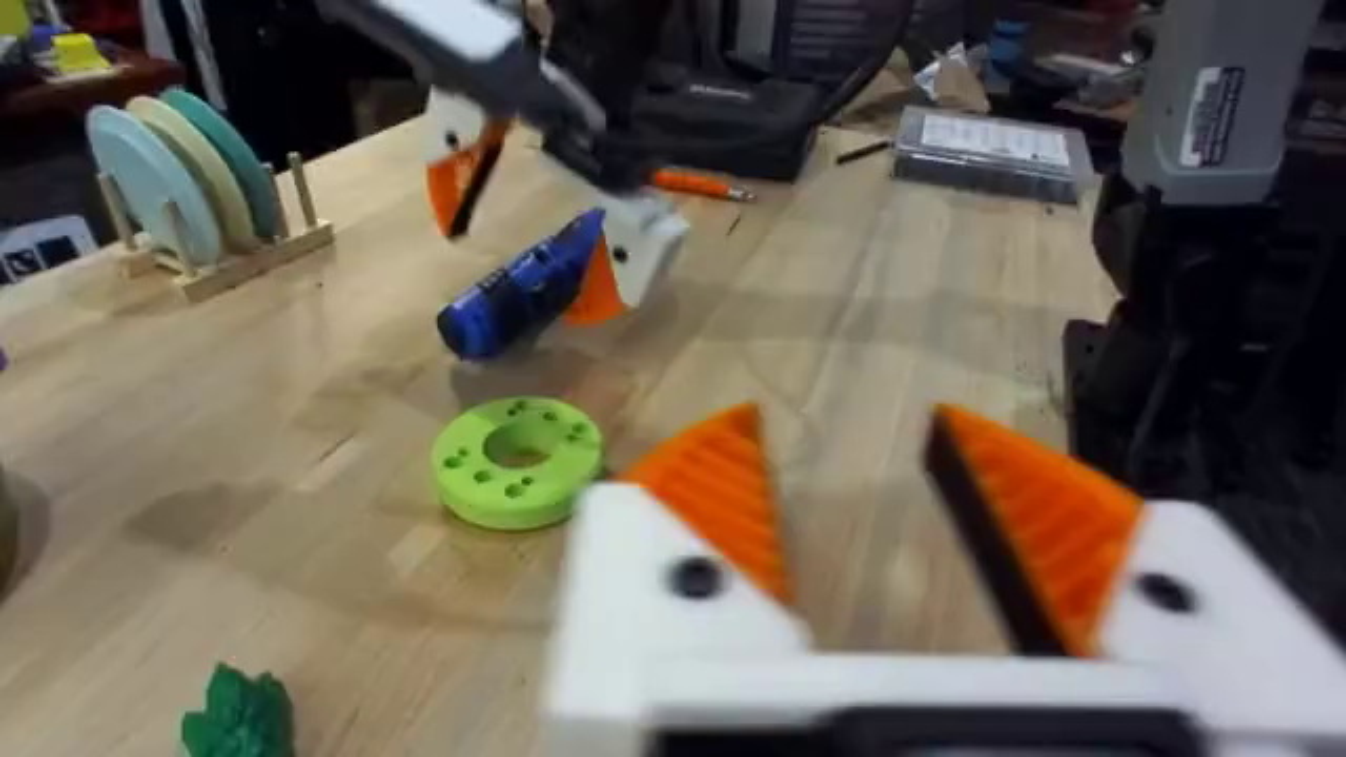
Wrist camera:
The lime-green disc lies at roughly 41.6cm from the camera.
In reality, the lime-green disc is 8.4cm wide.
